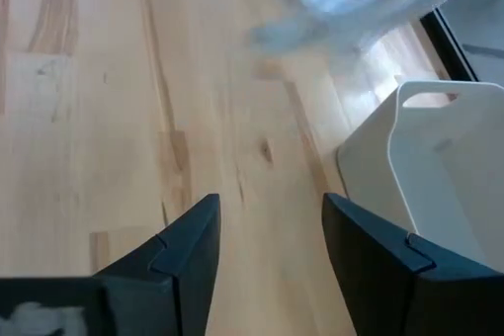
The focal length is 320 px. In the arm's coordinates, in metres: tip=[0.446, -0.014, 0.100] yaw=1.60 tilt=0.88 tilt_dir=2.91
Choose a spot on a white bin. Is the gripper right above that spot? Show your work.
White bin: at (467, 168)
Where the gripper would land: (213, 265)
Error right in the picture ≈ 0.229 m
Error up in the picture ≈ 0.093 m
Picture right, in the arm's axes = (cos(yaw), sin(yaw)) = (cos(1.60), sin(1.60)) = (-0.029, 1.000)
Picture up, in the arm's axes = (-sin(yaw), cos(yaw)) = (-1.000, -0.029)
Move = error right × picture right + error up × picture up = 0.229 × (-0.029, 1.000) + 0.093 × (-1.000, -0.029) = (-0.100, 0.226) m
Target = tip + move = (0.446, -0.014) + (-0.100, 0.226) = (0.346, 0.212) m
Length of the move = √((-0.100)² + 0.226²) = 0.247 m
Lined up (within 0.02 m)? 0.247 ≥ 0.02, so no
